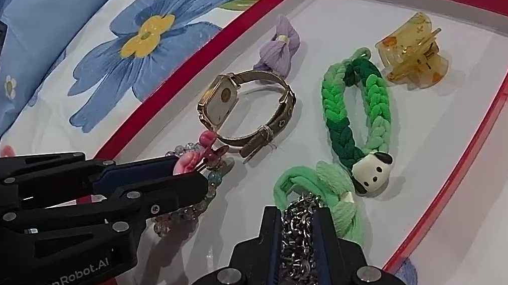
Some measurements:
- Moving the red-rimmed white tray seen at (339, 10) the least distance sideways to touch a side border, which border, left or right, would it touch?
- right
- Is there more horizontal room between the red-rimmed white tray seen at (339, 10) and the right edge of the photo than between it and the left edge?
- no
